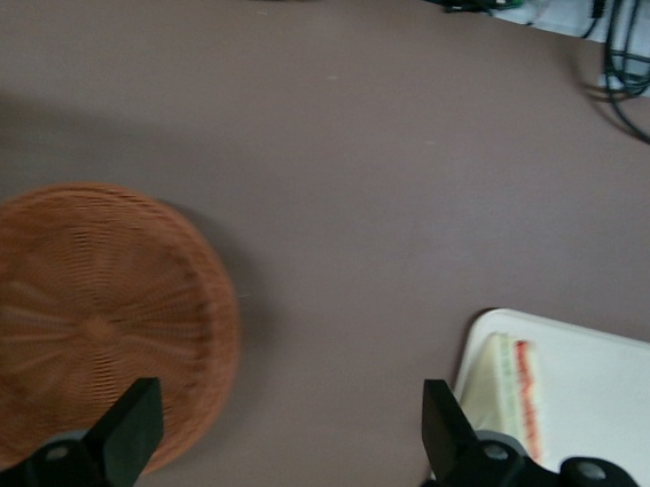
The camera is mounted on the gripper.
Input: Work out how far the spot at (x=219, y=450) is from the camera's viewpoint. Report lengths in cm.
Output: 48.6 centimeters.
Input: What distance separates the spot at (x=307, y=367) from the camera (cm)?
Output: 48.9 centimeters.
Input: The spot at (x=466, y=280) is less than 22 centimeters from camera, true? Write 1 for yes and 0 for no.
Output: 0
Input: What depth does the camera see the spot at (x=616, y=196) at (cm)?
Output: 49.6 centimeters.
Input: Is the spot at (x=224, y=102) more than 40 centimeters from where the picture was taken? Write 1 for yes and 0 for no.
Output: 1
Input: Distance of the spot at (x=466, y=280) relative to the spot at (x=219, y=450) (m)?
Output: 0.330 meters.
